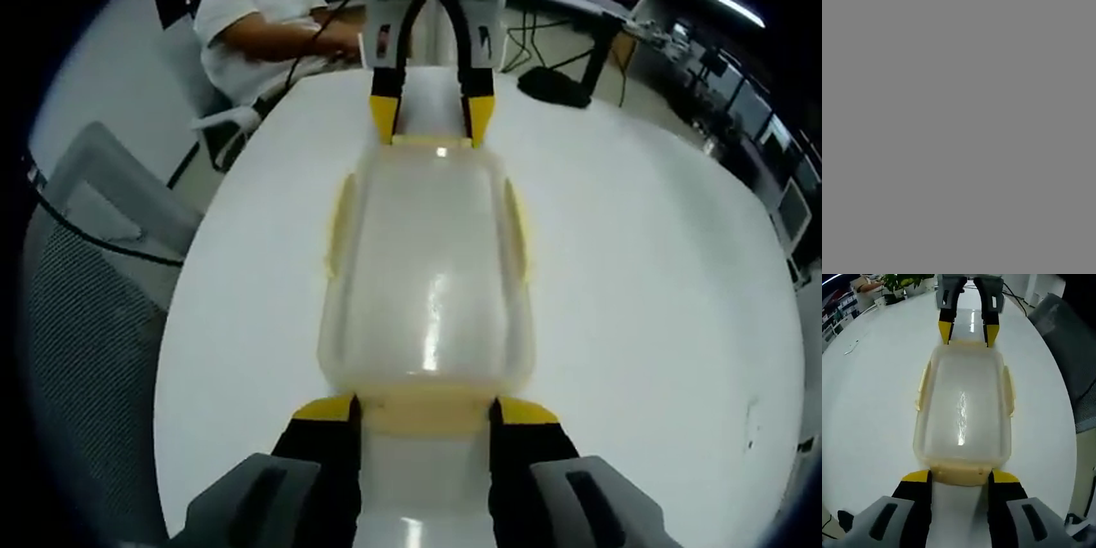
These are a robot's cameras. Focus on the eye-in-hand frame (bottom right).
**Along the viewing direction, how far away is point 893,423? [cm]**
14.4 centimetres

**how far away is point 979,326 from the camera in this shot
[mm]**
231 millimetres

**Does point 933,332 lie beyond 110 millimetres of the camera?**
Yes

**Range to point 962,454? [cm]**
12.7 centimetres

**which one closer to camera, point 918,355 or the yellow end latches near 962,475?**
The yellow end latches near 962,475

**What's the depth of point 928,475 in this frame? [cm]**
9.6 centimetres

